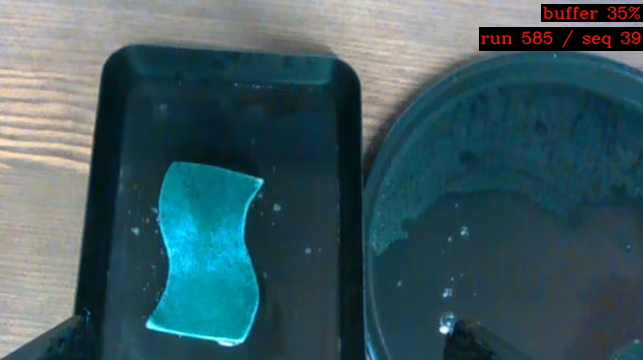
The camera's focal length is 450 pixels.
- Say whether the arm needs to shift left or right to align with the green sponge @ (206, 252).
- Left
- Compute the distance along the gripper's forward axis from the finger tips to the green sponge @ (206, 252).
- About 0.182m
